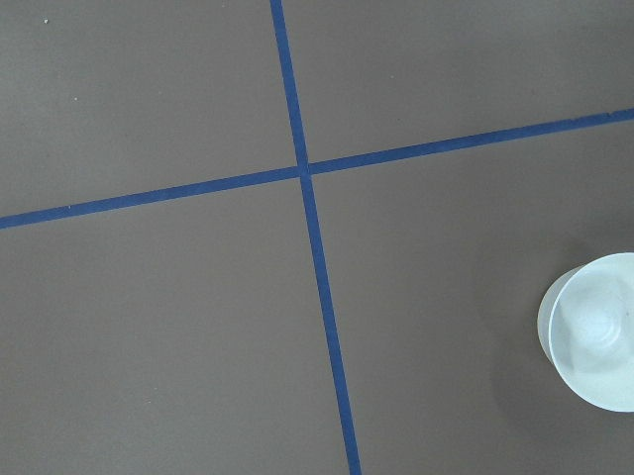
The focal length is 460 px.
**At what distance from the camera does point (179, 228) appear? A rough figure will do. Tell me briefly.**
The depth is 405mm.

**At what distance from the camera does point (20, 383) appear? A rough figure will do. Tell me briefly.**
The depth is 405mm.

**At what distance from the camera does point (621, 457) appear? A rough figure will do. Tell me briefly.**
The depth is 393mm.

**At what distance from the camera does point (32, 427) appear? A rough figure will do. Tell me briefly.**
The depth is 404mm.

